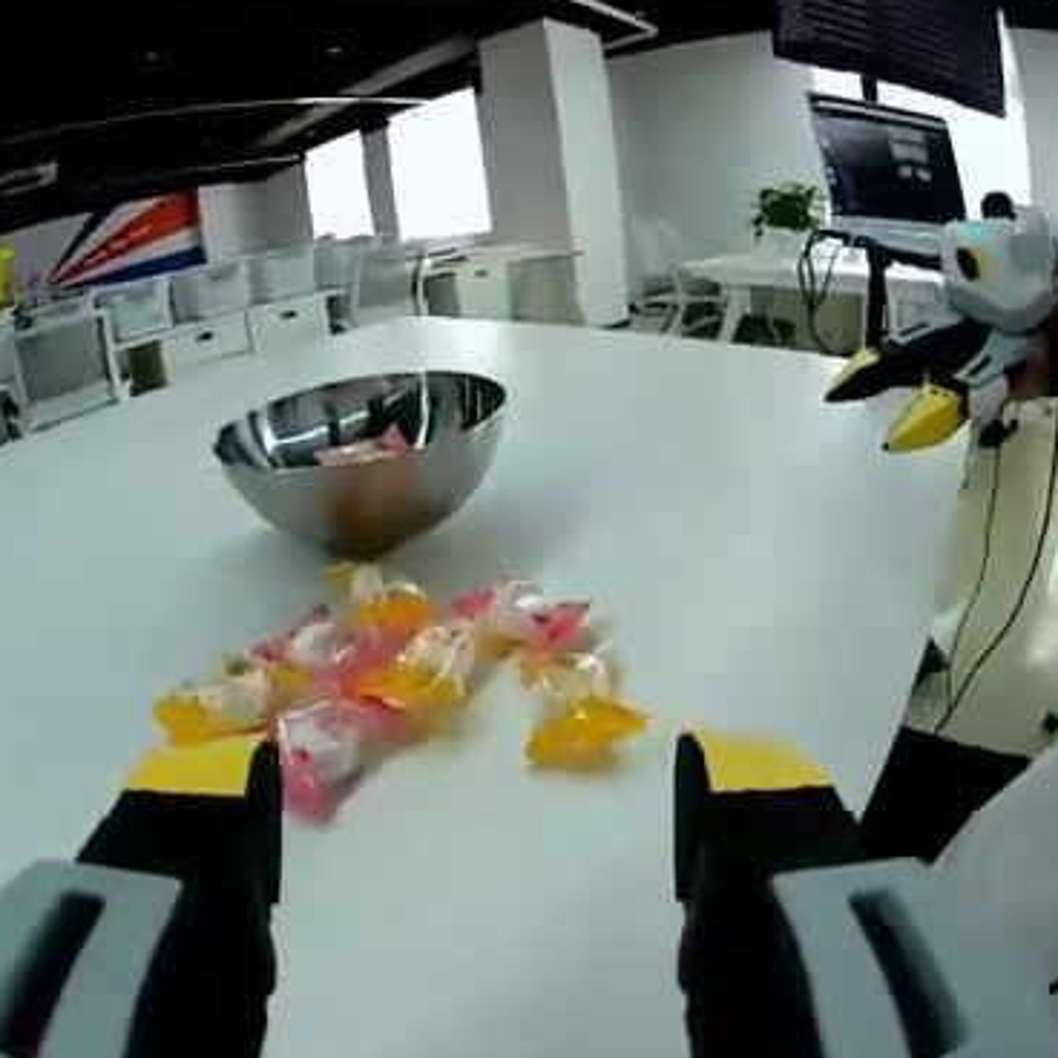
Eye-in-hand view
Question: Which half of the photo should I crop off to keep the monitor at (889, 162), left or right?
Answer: left

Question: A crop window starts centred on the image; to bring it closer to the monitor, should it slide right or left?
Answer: right

